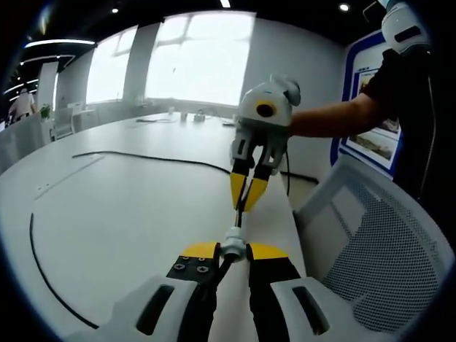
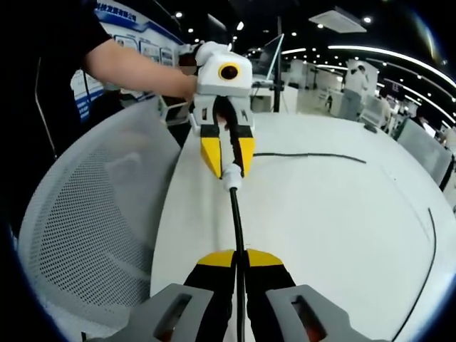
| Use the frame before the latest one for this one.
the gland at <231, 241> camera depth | 11 centimetres |
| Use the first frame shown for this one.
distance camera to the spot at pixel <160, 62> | 208 centimetres |
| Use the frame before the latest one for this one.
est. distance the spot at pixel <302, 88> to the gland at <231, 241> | 240 centimetres |
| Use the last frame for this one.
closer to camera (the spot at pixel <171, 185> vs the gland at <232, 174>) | the gland at <232, 174> |
